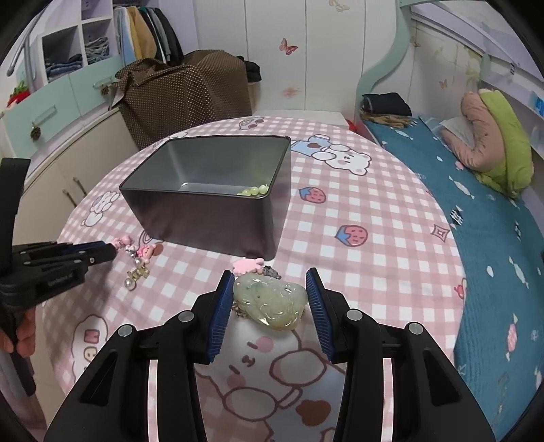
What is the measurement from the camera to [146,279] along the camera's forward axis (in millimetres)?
170

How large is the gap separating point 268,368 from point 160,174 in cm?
22.1

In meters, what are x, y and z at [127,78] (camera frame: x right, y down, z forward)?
(-0.679, -0.713, 0.649)

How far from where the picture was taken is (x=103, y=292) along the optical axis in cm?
15.9

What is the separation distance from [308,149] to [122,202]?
0.29 metres

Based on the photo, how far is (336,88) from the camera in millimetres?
1225

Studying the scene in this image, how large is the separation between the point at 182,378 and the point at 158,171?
219mm

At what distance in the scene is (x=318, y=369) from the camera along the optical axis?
0.376ft

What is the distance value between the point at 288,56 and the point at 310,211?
4.779 feet

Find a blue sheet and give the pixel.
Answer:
(476,203)

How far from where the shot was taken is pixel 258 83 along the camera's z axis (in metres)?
1.27

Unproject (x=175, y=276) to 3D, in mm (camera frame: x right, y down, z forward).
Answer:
(-83, 45, 172)

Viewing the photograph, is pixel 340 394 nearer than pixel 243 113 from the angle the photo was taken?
Yes

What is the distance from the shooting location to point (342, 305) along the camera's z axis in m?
0.08

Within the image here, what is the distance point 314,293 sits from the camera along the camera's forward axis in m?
0.10

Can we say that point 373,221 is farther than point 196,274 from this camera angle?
Yes

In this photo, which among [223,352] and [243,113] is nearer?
[223,352]

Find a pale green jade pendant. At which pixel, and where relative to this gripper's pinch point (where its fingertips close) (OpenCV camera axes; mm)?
(268, 301), offset (-1, 4, -20)

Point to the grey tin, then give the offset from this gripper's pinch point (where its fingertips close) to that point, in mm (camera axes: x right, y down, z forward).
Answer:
[203, 211], offset (-50, -47, 24)

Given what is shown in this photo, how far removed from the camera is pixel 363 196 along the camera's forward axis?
22.5 centimetres
